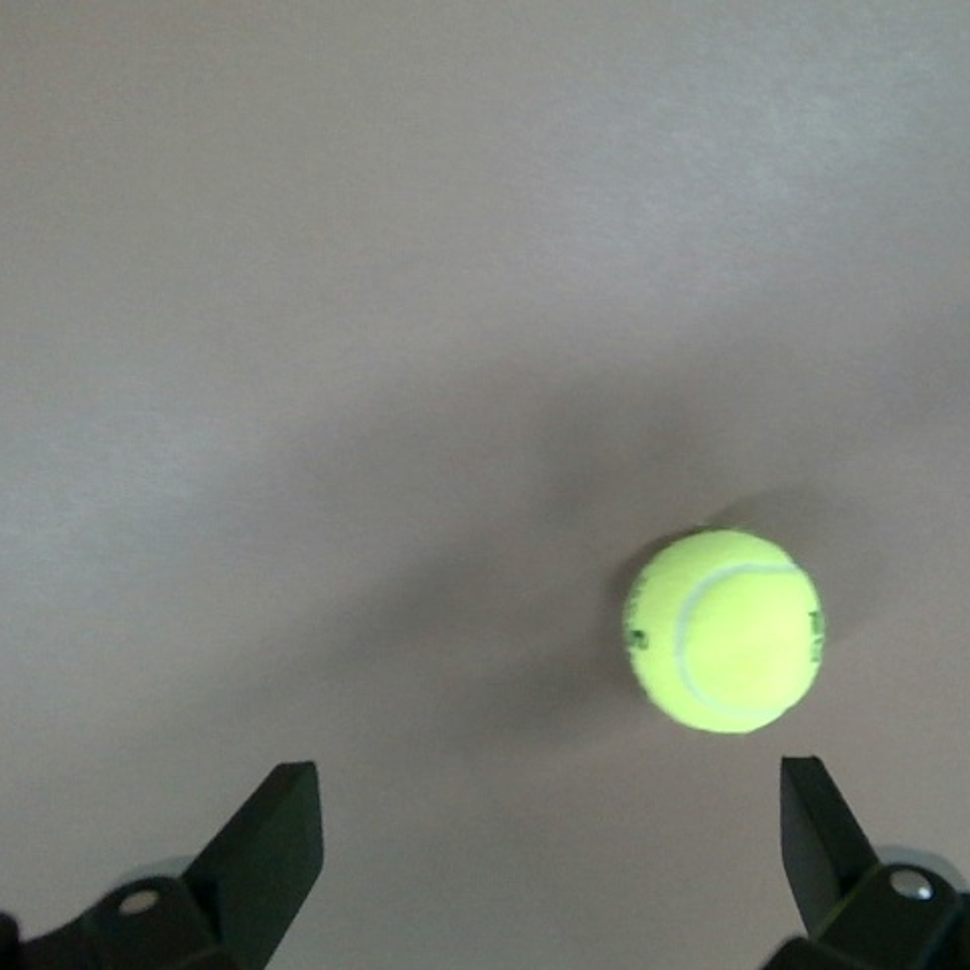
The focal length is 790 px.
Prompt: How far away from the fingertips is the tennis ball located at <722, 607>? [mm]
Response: ~100 millimetres

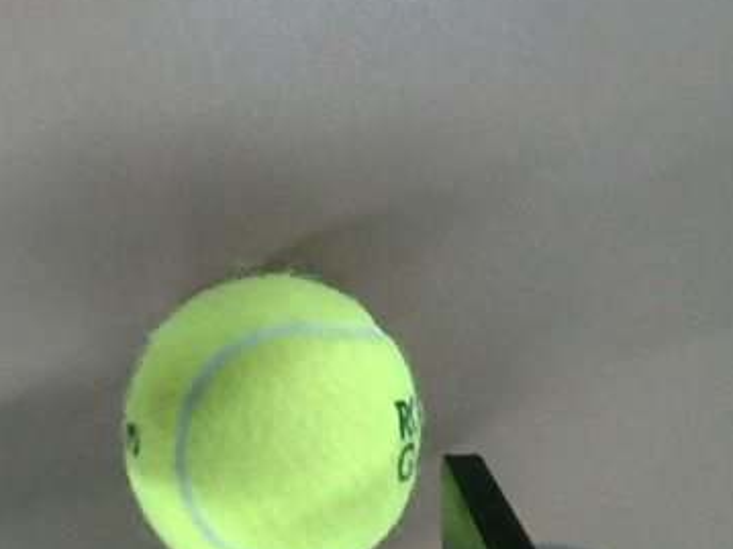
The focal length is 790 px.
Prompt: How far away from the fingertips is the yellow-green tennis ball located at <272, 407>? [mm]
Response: ~21 millimetres

